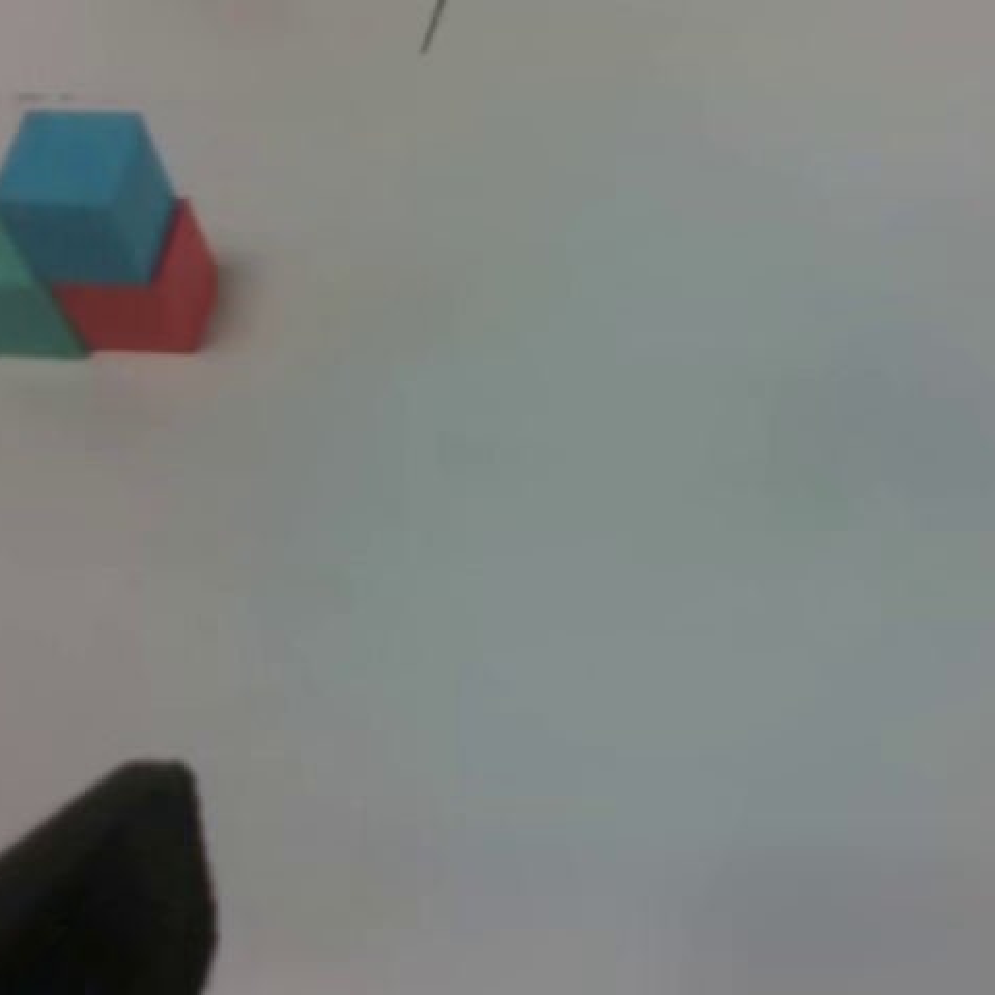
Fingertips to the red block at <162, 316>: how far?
38.4 cm in a straight line.
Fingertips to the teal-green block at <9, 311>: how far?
40.7 cm in a straight line.
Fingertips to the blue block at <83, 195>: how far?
36.9 cm in a straight line.
